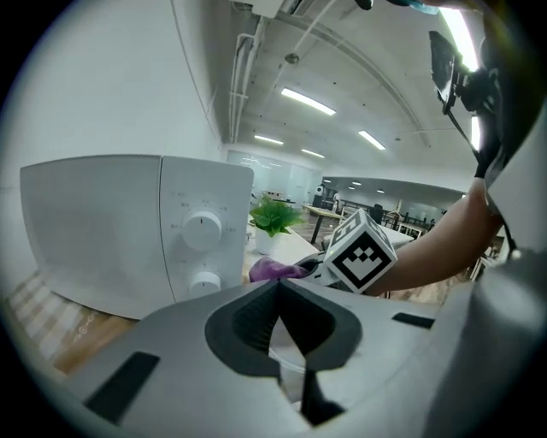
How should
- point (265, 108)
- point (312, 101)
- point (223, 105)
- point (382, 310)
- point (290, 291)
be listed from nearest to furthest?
point (382, 310)
point (290, 291)
point (312, 101)
point (223, 105)
point (265, 108)

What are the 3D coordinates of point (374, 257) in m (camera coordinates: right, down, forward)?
(0.111, 0.046, 0.121)

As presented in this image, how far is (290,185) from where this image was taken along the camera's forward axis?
565.4cm

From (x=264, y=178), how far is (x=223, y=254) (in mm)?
5648

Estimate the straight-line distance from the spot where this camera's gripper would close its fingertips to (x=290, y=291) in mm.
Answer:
23

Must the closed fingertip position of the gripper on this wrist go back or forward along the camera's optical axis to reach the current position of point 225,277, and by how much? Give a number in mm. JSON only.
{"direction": "forward", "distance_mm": 47}

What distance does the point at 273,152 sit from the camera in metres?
5.321

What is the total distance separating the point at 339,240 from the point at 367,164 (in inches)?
222.10

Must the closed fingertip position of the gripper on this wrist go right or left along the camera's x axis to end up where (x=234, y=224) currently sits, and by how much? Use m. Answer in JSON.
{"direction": "left", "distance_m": 0.055}

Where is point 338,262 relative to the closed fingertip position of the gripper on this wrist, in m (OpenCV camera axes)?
(0.064, -0.001, 0.025)

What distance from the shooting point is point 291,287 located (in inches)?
3.55

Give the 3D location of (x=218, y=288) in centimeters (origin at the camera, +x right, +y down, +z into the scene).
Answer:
(-6.9, 8.7, 13.7)

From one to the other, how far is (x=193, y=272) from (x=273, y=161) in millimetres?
5849

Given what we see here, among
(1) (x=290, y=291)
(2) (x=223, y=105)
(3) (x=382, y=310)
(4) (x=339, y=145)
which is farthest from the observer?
(4) (x=339, y=145)

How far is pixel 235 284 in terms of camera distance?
0.166 m

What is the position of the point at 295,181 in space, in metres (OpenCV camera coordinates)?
(0.887, -1.568, 5.644)

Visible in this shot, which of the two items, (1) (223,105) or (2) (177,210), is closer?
(2) (177,210)

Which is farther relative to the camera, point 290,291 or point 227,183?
point 227,183

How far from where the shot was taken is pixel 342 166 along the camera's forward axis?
16.180 ft

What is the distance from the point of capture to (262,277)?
8.75 inches

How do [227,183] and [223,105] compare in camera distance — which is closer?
[227,183]

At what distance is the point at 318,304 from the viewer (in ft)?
0.215

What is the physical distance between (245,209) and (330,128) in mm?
5423

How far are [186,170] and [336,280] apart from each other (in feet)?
0.682

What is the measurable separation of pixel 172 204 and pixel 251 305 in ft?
0.389

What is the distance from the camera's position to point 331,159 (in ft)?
17.492

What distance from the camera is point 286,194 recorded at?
571.5cm
